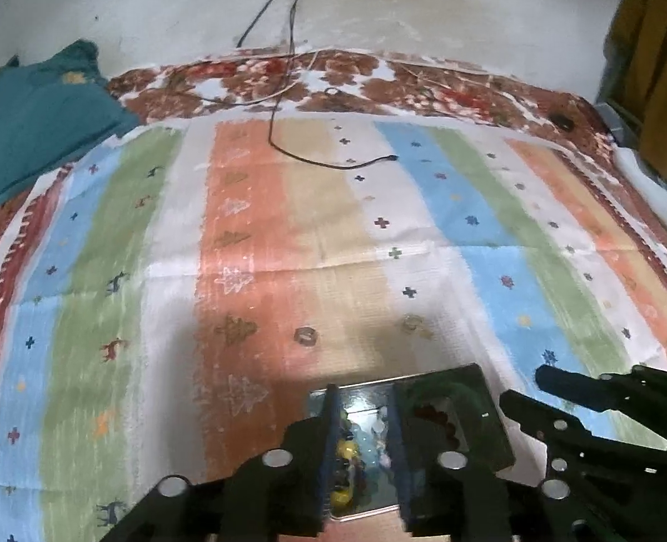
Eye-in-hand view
Query: Estimate depth: pixel <487, 360>. Use m. Answer in JSON.
Result: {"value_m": 0.317}
Query: Which is closest to the camera between pixel <138, 315> and pixel <586, 152>? Answer in JSON.
Result: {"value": "pixel <138, 315>"}
Query: how far away is pixel <175, 338> from pixel <138, 315>
Use m. Answer in JSON.
Result: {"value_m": 0.057}
